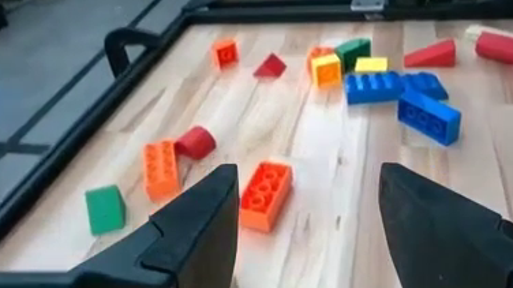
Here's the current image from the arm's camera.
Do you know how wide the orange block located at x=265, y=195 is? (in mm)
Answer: 36 millimetres
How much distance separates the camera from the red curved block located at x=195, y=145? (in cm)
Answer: 47.1 centimetres
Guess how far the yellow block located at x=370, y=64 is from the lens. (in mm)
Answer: 548 millimetres
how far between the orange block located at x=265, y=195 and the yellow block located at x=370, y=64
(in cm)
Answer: 24.3 centimetres
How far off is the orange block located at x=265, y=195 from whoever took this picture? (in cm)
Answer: 39.0 centimetres
